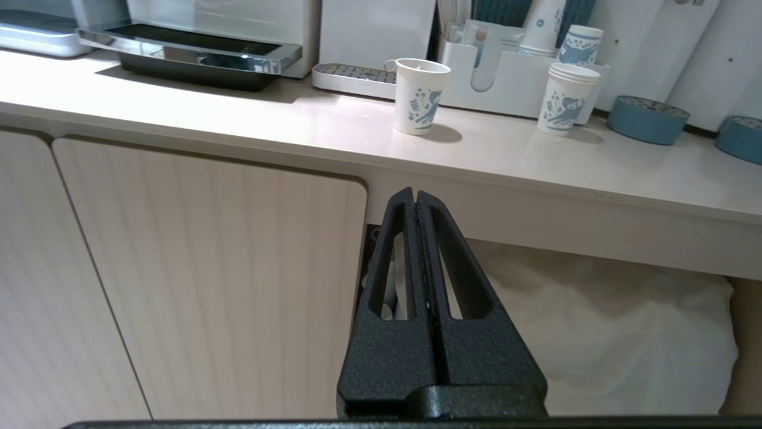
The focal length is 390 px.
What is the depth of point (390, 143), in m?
0.510
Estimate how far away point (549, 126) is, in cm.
63.0
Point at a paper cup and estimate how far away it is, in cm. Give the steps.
Location: (578, 51)
Edges: (575, 64), (585, 27)
Apparent size = √((585 - 575)² + (64 - 27)²) = 38 px
Physical size ≈ 5.9 cm
Distance from the camera = focal length · physical size / apparent size = 390 · 5.9 / 38 = 60.6 cm
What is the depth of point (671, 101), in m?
0.777
